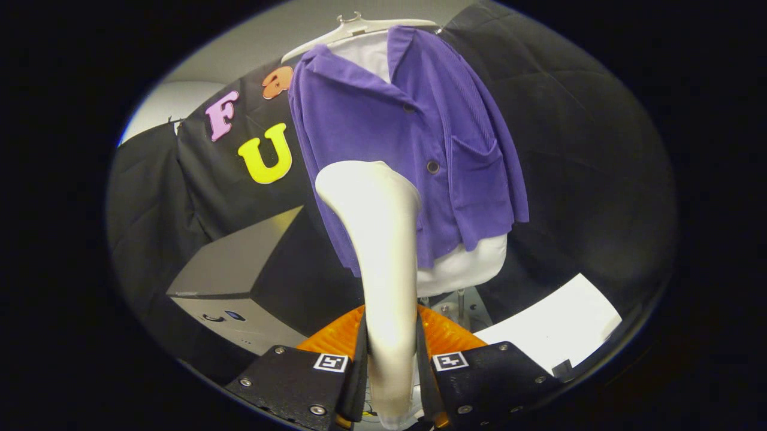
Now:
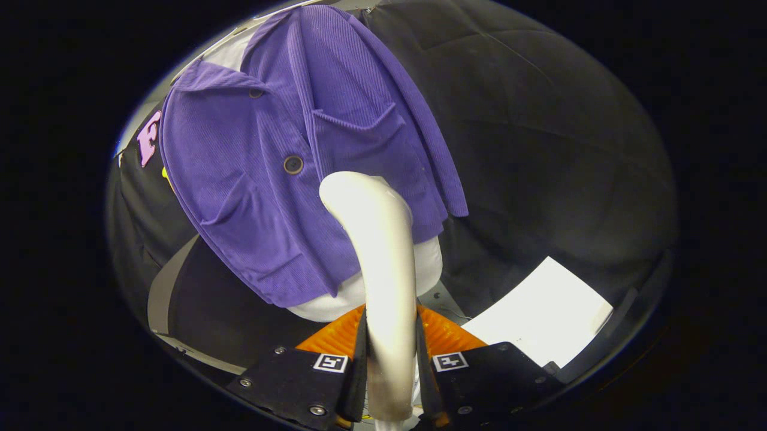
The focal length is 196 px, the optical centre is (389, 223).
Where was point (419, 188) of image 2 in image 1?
[501, 197]
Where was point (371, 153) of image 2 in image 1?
[480, 169]
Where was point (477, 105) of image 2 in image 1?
[536, 138]
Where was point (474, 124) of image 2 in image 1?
[533, 154]
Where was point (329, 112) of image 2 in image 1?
[460, 138]
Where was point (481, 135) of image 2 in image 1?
[537, 164]
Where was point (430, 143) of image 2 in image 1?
[512, 169]
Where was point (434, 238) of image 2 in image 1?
[503, 235]
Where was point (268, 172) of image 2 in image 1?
[414, 167]
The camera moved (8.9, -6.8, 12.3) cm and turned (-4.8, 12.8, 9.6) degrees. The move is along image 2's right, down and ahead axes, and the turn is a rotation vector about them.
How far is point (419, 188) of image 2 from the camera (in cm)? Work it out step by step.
In image 1: (501, 197)
Lens distortion: too large to triangulate
Estimated depth ≈ 24.3 cm
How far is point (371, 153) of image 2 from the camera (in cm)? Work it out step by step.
In image 1: (480, 169)
Lens distortion: too large to triangulate
Estimated depth ≈ 20.6 cm
